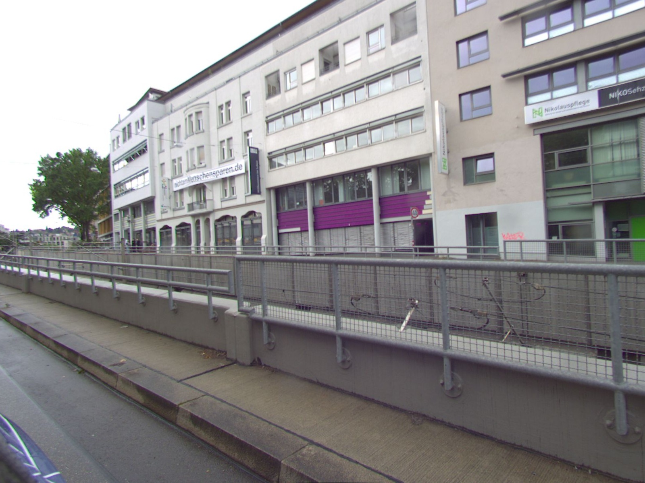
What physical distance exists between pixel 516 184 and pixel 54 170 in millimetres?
75453

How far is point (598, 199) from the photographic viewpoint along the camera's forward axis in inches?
732

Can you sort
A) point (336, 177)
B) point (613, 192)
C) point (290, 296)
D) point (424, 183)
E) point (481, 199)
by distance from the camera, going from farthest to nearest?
point (336, 177) > point (424, 183) > point (481, 199) > point (613, 192) > point (290, 296)

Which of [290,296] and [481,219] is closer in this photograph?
[290,296]

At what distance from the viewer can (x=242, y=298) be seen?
18.1m

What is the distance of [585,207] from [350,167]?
1462 cm

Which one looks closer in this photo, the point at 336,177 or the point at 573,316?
the point at 573,316

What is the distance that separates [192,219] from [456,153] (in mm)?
29378

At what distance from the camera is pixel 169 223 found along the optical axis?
46500 mm

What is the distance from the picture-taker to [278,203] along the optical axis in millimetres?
35202

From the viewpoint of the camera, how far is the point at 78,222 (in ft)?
242

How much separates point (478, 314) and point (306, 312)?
6.97 metres

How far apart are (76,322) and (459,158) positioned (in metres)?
20.9

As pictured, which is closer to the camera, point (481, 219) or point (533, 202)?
point (533, 202)

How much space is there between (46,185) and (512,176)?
7190 centimetres

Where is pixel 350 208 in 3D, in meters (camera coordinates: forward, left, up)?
(29.46, -2.11, 2.37)

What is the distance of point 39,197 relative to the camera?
70727 mm

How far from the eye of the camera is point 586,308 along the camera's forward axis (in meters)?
8.97

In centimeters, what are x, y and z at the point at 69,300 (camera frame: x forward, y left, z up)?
(868, 532, -120)

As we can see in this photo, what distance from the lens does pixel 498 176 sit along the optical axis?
70.7 feet

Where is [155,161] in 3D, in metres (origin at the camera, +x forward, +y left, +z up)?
(48.56, 19.76, 9.30)

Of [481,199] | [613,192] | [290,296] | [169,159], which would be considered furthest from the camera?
[169,159]

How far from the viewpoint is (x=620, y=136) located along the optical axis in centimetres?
1842
